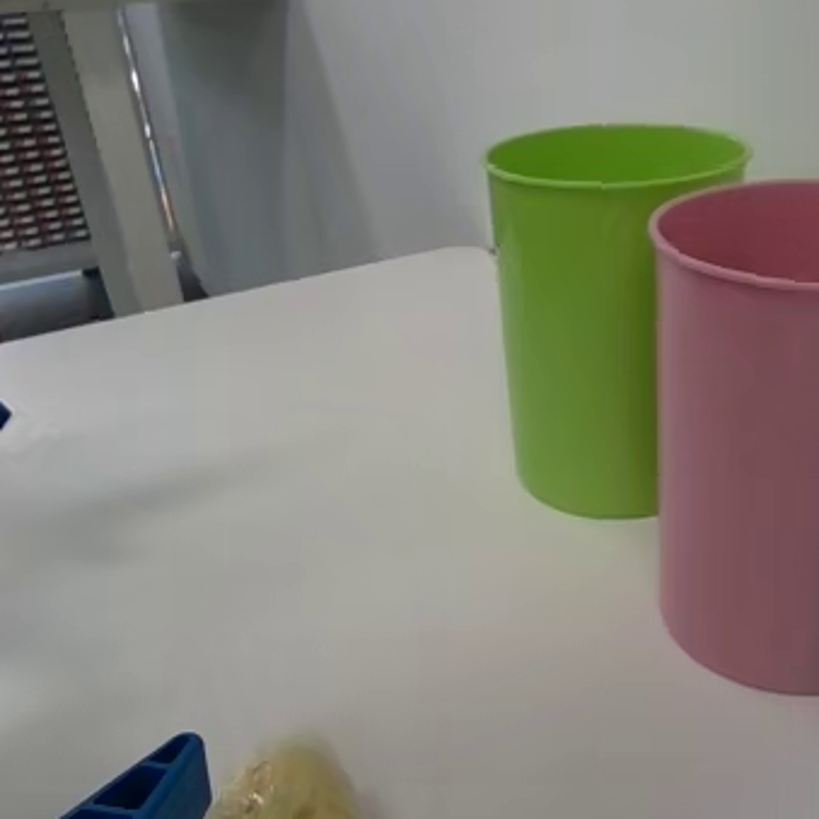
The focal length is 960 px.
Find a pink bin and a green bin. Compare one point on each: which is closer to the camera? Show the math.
Pink bin: pixel (803, 366), depth ≈ 38.8 cm
Green bin: pixel (576, 274), depth ≈ 54.4 cm
Depths: 38.8 < 54.4
Closer: pink bin
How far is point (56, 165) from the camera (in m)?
3.22
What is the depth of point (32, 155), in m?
3.16
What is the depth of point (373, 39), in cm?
127.2
